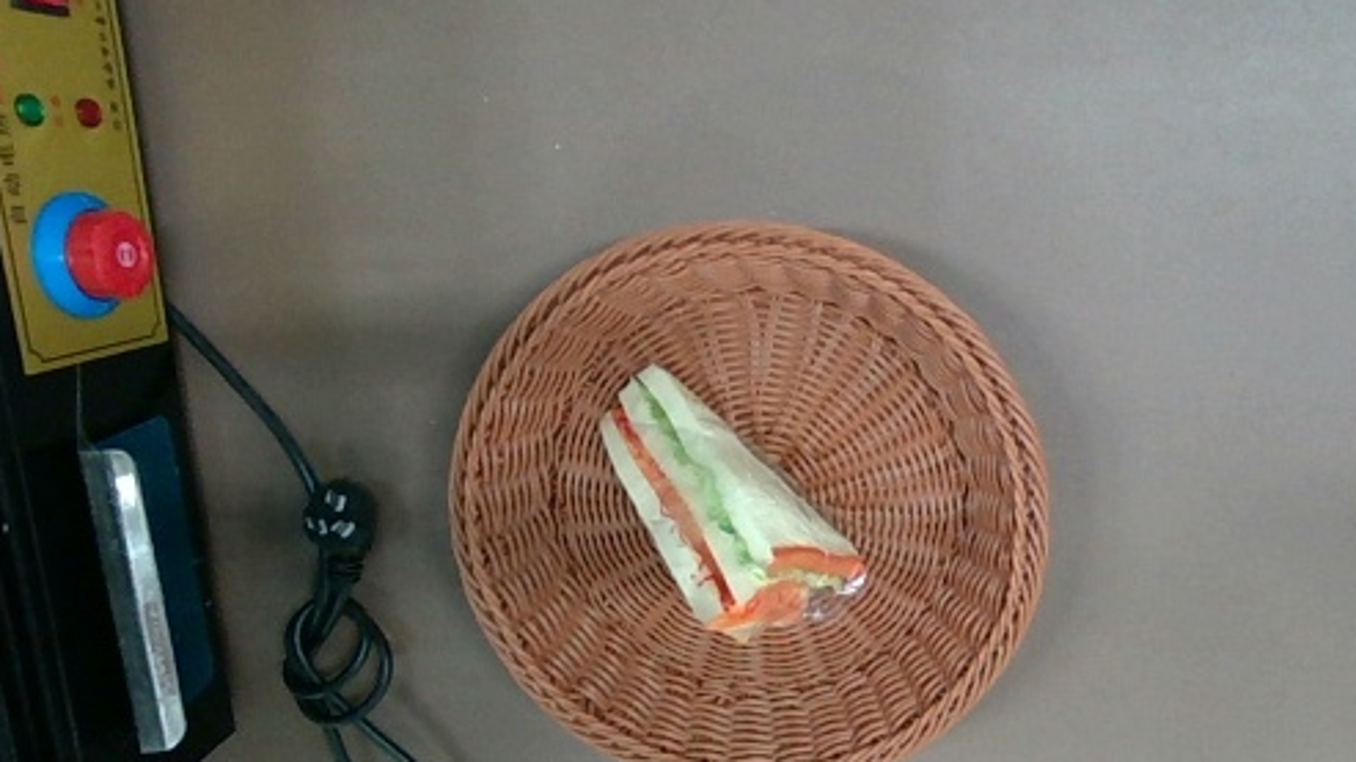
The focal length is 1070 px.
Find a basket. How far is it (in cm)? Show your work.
Position in the image: (906, 642)
Edges: (449, 507), (1046, 507)
Size in the image = 1046 - 449 = 597 px
Physical size ≈ 29.4 cm
Depth = focal length × physical size / size in the image = 1070 × 29.4 / 597 = 52.7 cm
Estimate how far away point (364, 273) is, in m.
0.560
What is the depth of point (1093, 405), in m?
0.554
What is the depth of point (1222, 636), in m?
0.575
